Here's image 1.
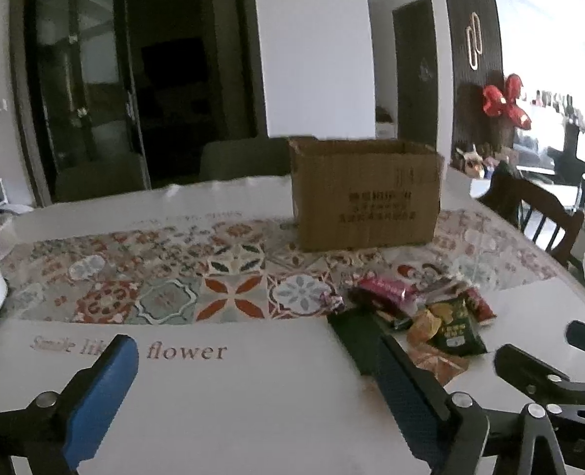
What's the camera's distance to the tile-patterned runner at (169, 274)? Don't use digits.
forty-three centimetres

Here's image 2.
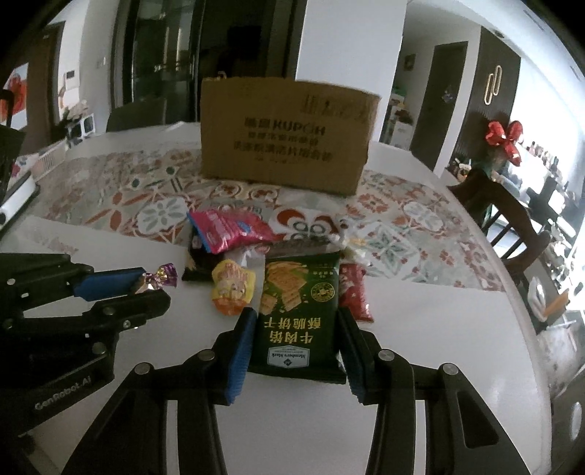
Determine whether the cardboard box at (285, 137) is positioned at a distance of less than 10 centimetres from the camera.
no

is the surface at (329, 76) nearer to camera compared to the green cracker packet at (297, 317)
no

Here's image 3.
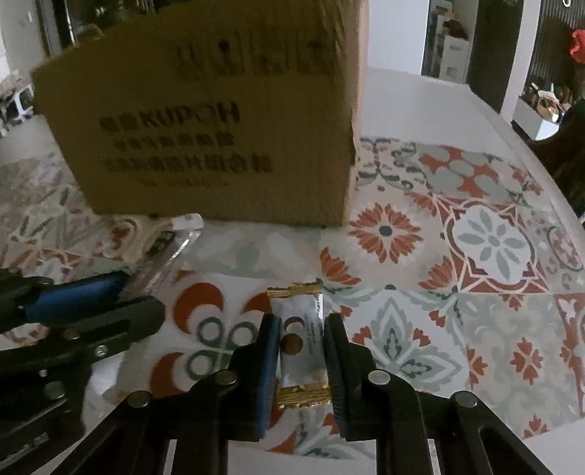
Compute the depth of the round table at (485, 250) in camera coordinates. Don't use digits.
eighteen centimetres

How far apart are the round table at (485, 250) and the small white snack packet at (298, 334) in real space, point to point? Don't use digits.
sixteen centimetres

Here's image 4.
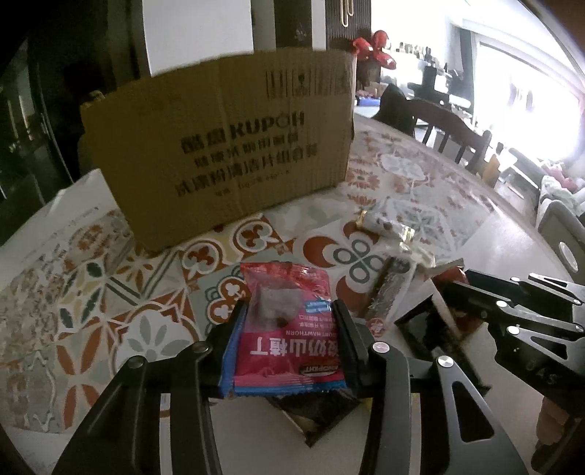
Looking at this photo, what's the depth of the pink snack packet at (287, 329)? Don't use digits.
ten centimetres

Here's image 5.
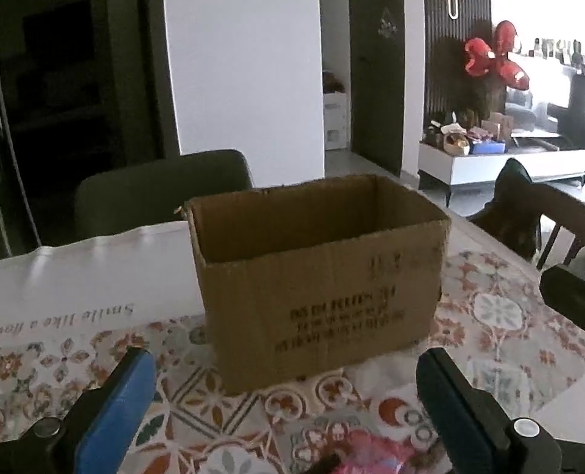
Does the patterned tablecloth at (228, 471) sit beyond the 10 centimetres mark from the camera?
yes

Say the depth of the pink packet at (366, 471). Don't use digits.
twenty-four centimetres

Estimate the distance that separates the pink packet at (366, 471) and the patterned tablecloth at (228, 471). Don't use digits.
twelve centimetres

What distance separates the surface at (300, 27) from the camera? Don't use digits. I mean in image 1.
one hundred twenty-nine centimetres

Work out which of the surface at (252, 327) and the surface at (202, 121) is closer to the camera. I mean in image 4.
the surface at (252, 327)

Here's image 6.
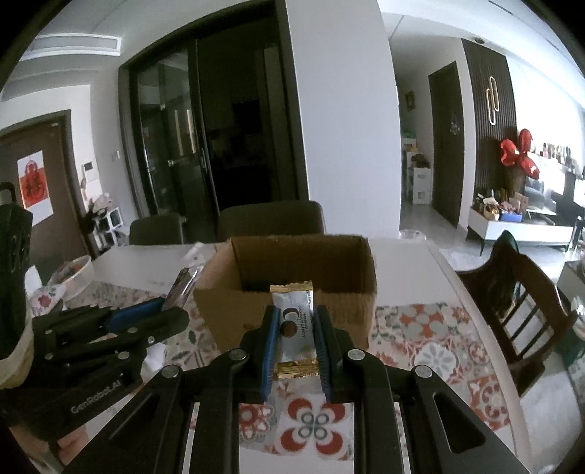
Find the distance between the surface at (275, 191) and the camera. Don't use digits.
one hundred sixty-two centimetres

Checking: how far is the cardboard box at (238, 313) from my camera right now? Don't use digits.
twenty-seven centimetres

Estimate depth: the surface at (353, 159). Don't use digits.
one hundred twenty-five centimetres

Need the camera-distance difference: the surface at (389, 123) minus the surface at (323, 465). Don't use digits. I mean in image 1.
three hundred thirty-three centimetres

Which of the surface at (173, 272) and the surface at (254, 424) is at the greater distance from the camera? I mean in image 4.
the surface at (173, 272)

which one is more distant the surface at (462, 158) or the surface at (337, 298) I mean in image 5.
the surface at (462, 158)

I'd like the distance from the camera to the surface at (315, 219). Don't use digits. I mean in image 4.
twenty-two centimetres

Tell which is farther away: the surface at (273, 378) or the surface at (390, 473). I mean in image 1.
the surface at (273, 378)

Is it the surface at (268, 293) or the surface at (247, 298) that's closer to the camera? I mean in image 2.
the surface at (268, 293)

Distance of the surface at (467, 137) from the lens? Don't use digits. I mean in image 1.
two hundred forty-one centimetres

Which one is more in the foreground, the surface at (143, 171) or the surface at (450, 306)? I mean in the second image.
the surface at (450, 306)

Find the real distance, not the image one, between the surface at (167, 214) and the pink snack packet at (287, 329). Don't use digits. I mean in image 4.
fourteen centimetres

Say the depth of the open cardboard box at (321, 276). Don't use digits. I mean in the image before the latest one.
thirty centimetres

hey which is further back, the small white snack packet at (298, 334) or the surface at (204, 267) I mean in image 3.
the surface at (204, 267)

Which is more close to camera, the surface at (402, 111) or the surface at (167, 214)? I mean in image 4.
the surface at (167, 214)

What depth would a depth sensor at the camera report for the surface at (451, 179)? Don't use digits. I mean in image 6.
two hundred thirty-one centimetres

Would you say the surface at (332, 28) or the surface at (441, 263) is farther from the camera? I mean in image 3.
the surface at (441, 263)

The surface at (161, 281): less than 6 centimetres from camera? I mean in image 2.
no

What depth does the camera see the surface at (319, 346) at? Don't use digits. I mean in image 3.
eleven centimetres

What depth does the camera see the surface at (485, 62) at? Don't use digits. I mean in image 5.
two hundred twenty-seven centimetres

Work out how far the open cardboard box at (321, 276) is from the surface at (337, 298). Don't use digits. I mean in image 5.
three centimetres

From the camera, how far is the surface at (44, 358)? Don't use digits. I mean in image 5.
thirty-eight centimetres

